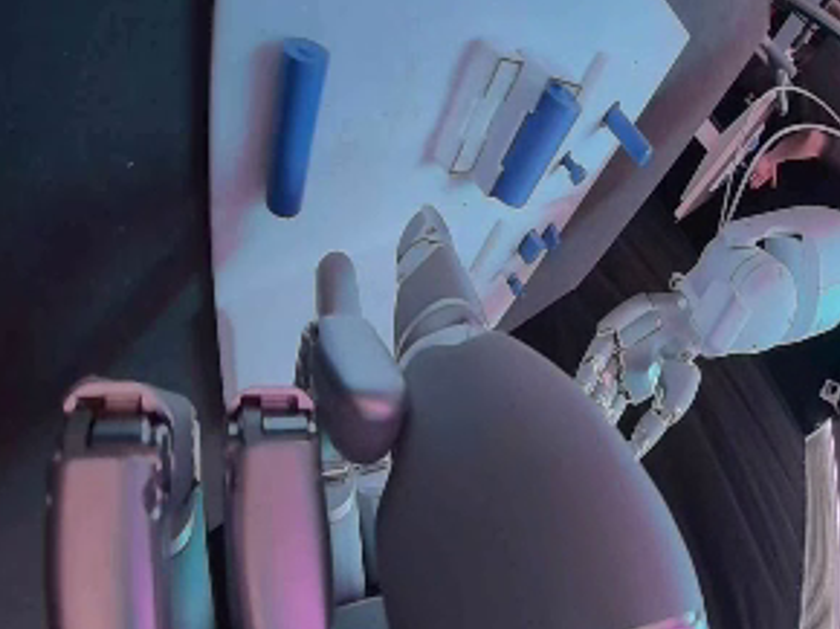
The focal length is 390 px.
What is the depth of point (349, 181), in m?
0.162
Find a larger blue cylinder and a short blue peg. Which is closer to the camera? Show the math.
Larger blue cylinder: at (537, 143), depth ≈ 18.3 cm
Short blue peg: at (294, 123), depth ≈ 10.4 cm
Comparison: 10.4 < 18.3
Answer: short blue peg
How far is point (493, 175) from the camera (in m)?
0.199
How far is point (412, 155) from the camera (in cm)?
17.5
